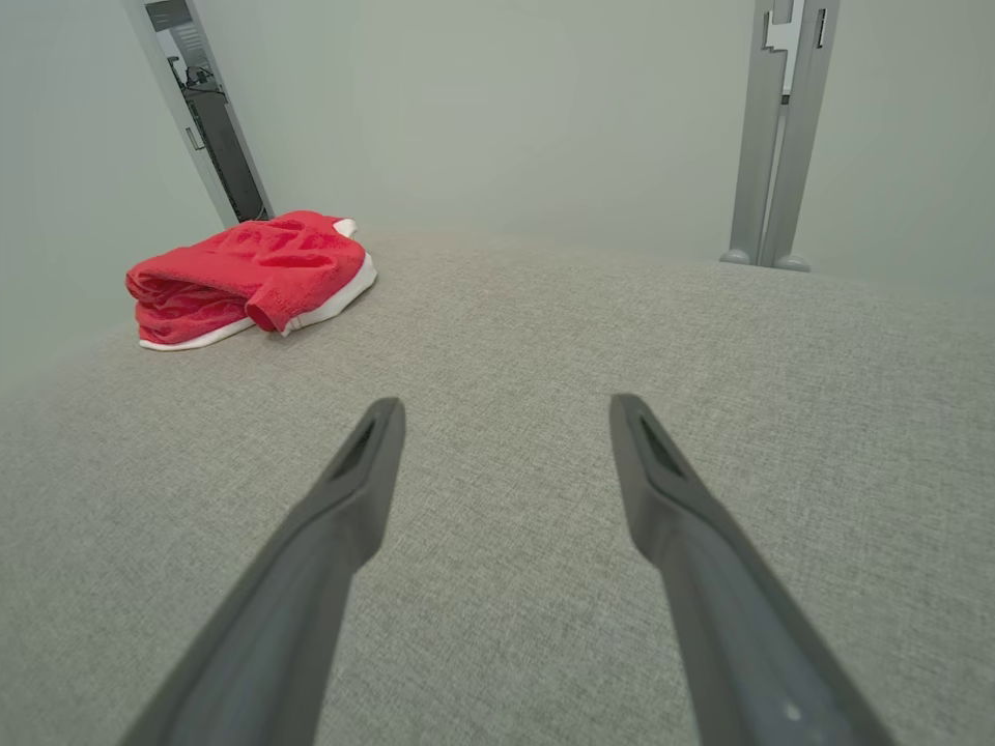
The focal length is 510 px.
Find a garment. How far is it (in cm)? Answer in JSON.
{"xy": [249, 275], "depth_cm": 36.7}
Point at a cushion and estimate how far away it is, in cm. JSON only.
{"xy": [551, 341], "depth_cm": 30.4}
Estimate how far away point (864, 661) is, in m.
0.146
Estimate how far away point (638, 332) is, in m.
0.301
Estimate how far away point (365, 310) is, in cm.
38.1
